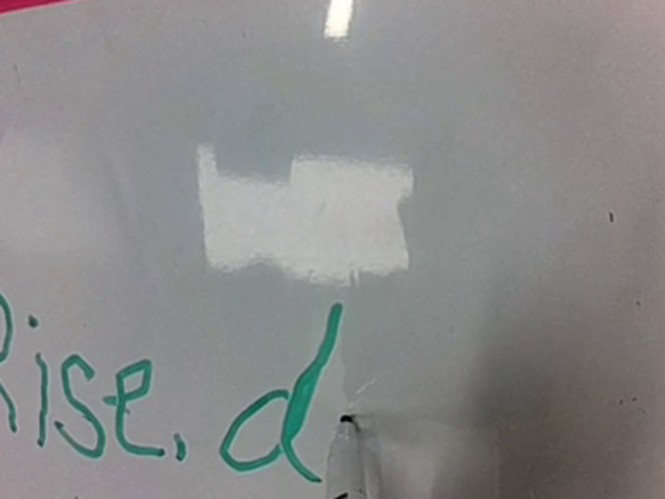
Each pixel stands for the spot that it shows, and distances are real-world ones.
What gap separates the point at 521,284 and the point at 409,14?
0.07m

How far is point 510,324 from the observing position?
0.13 m

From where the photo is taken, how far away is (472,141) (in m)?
0.13

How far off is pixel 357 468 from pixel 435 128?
79 millimetres

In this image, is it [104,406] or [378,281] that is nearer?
[378,281]

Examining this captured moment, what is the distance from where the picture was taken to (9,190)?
15.3 cm

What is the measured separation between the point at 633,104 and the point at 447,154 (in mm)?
44

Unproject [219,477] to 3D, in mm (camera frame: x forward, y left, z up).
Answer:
(153, 31, -62)

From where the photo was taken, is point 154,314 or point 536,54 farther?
point 154,314

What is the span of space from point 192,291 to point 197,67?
0.181 ft

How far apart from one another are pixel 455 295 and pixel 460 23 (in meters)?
0.06

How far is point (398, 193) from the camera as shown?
132mm

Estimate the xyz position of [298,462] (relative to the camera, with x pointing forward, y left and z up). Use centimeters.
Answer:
(14.8, 0.9, -5.5)

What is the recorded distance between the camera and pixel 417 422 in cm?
13.9

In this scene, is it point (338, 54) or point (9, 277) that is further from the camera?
point (9, 277)

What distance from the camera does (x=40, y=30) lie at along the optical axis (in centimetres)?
14.3

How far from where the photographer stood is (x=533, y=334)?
13.0 cm

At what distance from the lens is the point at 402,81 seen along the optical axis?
0.13 meters

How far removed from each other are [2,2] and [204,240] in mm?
94

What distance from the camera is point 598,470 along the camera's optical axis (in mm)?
132

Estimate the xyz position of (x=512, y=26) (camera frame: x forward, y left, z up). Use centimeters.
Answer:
(12.0, -3.9, 4.9)
